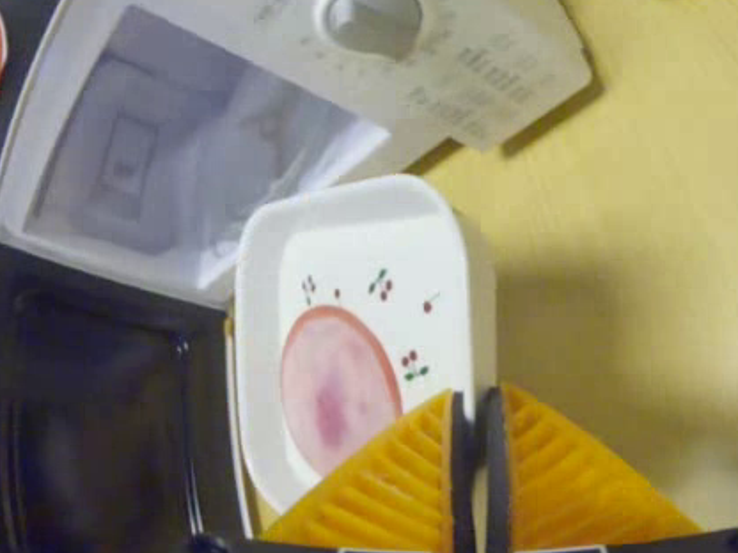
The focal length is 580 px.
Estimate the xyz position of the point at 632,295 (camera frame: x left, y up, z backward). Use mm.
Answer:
(-114, -13, -228)

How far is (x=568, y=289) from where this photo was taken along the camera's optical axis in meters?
0.257

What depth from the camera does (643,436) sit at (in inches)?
8.21

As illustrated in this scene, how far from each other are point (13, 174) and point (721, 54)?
46.8 cm

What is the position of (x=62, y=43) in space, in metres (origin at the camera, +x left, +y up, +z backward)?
(0.169, 0.127, -0.243)

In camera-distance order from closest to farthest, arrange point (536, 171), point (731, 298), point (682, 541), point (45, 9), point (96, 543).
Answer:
1. point (682, 541)
2. point (731, 298)
3. point (536, 171)
4. point (96, 543)
5. point (45, 9)

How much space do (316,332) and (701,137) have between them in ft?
0.644

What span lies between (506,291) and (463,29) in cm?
15.1

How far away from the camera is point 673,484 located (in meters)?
0.191

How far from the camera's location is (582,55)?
24.9 cm

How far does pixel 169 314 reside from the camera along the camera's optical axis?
0.498 metres

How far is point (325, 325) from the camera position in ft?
0.776

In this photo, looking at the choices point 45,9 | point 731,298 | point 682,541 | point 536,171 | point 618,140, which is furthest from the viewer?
point 45,9

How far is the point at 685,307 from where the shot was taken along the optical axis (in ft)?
0.678

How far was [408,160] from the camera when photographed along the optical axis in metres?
0.354

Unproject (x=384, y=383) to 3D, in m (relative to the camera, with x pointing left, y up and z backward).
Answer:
(-0.005, -0.045, -0.205)

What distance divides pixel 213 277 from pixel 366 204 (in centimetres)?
32.5

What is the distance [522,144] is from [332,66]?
12.3 cm

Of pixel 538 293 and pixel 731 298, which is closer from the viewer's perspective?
pixel 731 298

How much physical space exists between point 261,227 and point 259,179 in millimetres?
209

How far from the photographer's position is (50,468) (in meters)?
0.385

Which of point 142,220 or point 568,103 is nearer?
point 568,103

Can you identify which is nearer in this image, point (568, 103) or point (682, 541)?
point (682, 541)
